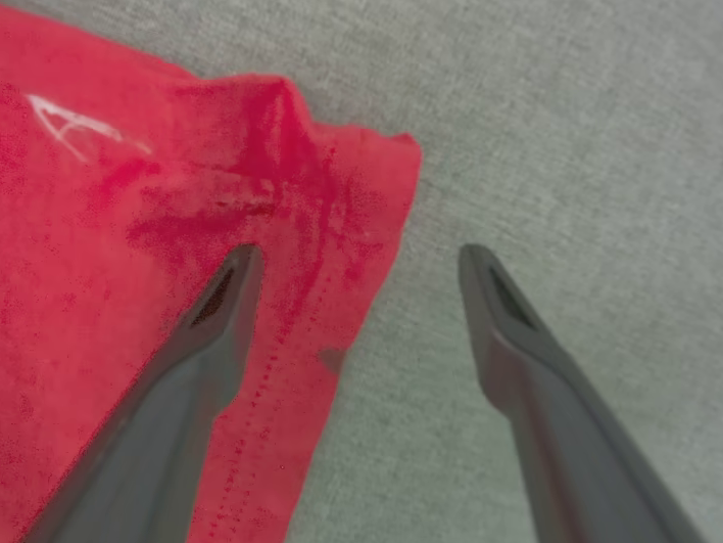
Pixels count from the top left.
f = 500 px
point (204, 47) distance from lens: 11.0 centimeters
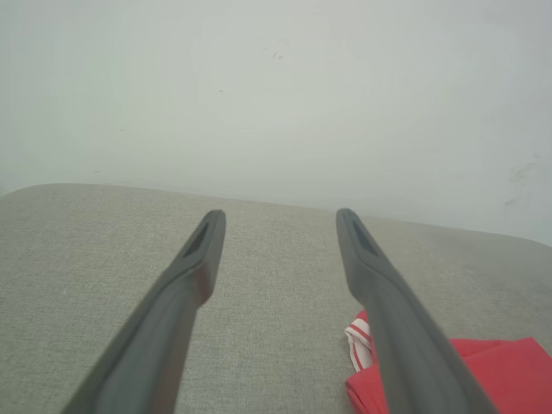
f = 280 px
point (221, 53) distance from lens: 57.7 centimeters
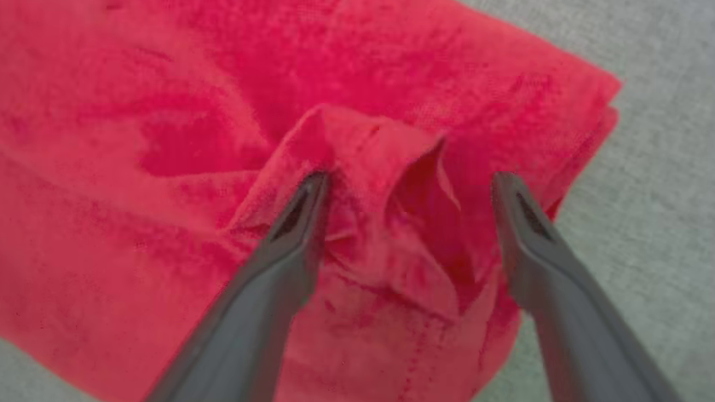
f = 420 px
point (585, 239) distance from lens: 11.3 centimeters
